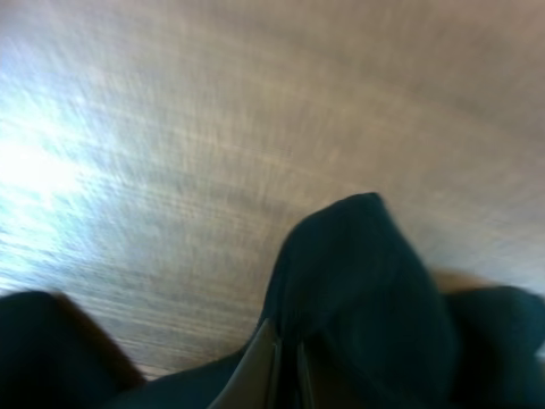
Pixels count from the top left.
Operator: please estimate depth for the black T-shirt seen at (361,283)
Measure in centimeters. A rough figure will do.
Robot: roughly 15 cm
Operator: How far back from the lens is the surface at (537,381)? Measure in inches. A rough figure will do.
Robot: roughly 6 in
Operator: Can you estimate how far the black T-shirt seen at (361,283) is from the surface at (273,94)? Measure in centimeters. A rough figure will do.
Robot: roughly 9 cm
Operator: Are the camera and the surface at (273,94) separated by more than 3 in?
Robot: yes
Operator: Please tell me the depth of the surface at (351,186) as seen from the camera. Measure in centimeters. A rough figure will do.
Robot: roughly 16 cm
